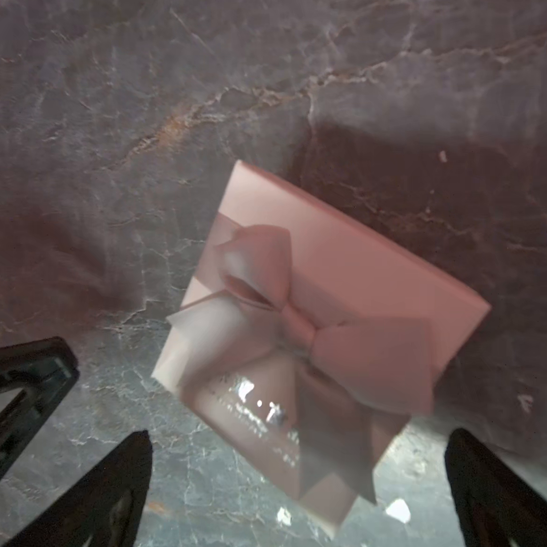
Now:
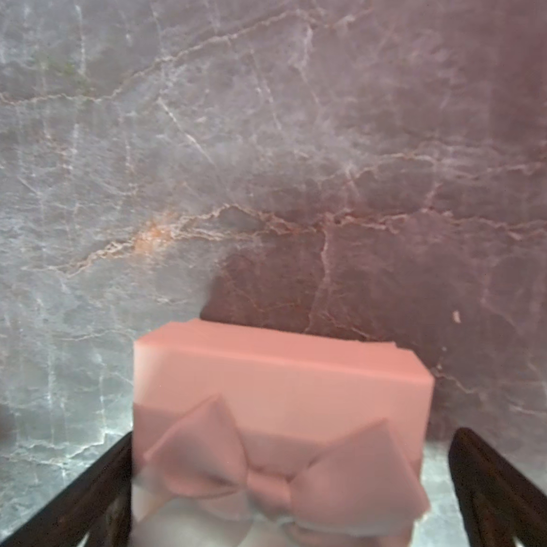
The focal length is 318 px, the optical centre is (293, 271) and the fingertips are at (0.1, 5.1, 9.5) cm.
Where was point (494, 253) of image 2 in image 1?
[479, 83]
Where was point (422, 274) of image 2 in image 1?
[405, 118]
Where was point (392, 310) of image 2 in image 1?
[377, 160]
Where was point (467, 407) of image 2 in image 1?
[460, 250]
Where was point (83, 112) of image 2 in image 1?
[117, 35]
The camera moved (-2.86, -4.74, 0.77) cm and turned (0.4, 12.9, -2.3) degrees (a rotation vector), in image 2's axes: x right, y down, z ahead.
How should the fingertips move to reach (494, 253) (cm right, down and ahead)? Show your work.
In image 1: (479, 83)
Lens distortion: small
With the camera's turn undone = (479, 83) rotated by (-0.4, -12.9, 2.3) degrees = (399, 110)
Disparity in y = 110 − 253 = -143 px
Pixels from centre = 110 − 271 = -161 px
Depth = (focal length × move down − pixels from centre × move ahead) ÷ disparity = (318 × (-4.74) − (-161) × 0.77) ÷ (-143) = (-1507.32 − (-123.97)) ÷ (-143) = -1383.35 ÷ (-143) = 9.7 cm
Right of the camera = (x − centre x) × depth ÷ focal length = (494 − 293) × 9.7 ÷ 318 = 6.1 cm
Down from the camera = (y − centre y) × depth ÷ focal length = (253 − 271) × 9.7 ÷ 318 = -0.5 cm
From the fingertips = (right, down, depth) − fingertips = (6.1, -0.5, 9.7) − (0.1, 5.1, 9.5) = (6.0, -5.6, 0.2) cm
Between the fingers? no
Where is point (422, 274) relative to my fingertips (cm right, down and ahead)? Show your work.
In image 1: (405, 118)
Lens distortion: small
With the camera's turn undone = (405, 118) rotated by (-0.4, -12.9, 2.3) degrees = (335, 132)
Disparity in y = 132 − 274 = -142 px
Pixels from centre = 132 − 271 = -139 px
Depth = (focal length × move down − pixels from centre × move ahead) ÷ disparity = (318 × (-4.74) − (-139) × 0.77) ÷ (-142) = (-1507.32 − (-107.03)) ÷ (-142) = -1400.29 ÷ (-142) = 9.9 cm
Right of the camera = (x − centre x) × depth ÷ focal length = (422 − 293) × 9.9 ÷ 318 = 4.0 cm
Down from the camera = (y − centre y) × depth ÷ focal length = (274 − 271) × 9.9 ÷ 318 = 0.1 cm
From the fingertips = (right, down, depth) − fingertips = (4.0, 0.1, 9.9) − (0.1, 5.1, 9.5) = (3.9, -5.0, 0.4) cm
Between the fingers? no
